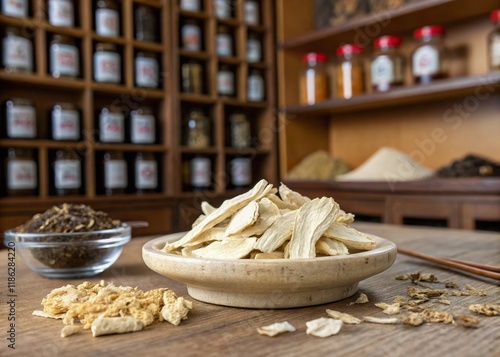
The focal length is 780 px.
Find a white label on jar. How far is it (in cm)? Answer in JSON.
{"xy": [21, 122], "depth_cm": 167.9}
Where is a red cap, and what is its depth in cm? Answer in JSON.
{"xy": [428, 31], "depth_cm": 180.6}
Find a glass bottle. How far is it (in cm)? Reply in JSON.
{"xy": [429, 55], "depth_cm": 180.7}
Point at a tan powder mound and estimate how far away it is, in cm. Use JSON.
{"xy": [388, 168], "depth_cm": 185.3}
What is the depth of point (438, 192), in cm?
170.7
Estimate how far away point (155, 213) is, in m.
1.883
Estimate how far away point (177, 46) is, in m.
1.934
